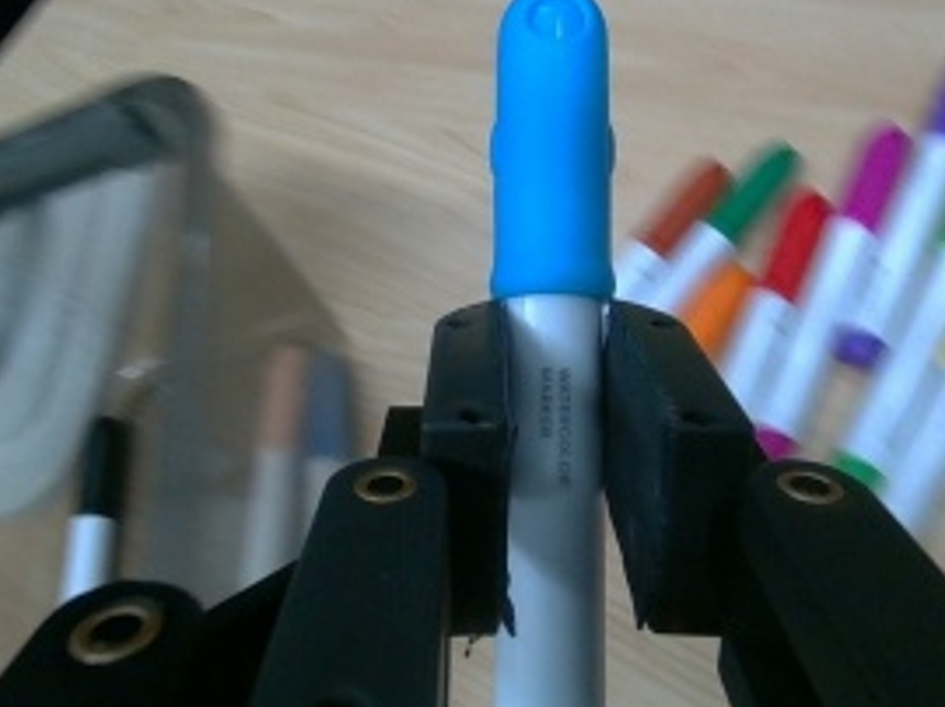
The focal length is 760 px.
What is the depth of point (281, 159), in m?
0.40
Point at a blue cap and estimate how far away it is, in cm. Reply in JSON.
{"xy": [554, 134], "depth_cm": 10.4}
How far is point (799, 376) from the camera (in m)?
0.25
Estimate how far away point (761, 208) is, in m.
0.28
